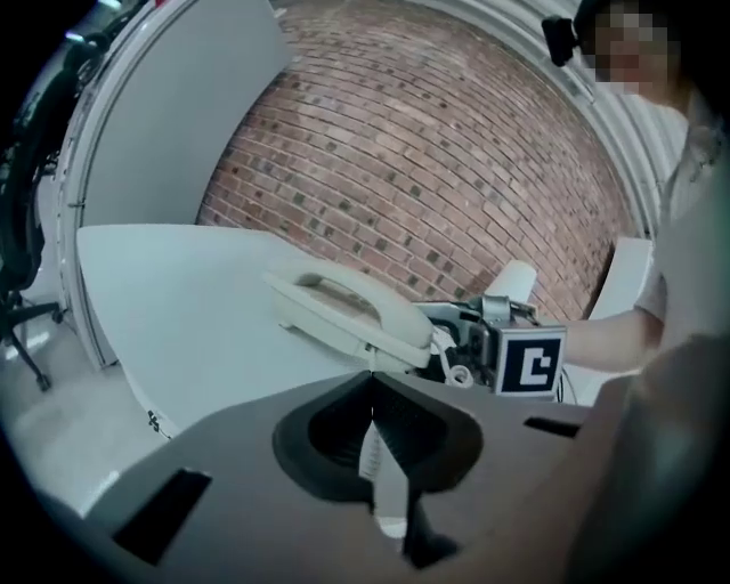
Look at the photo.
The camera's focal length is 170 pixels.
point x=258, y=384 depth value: 13.3 cm
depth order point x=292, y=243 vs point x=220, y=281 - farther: Point x=292, y=243
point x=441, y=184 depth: 54.8 cm
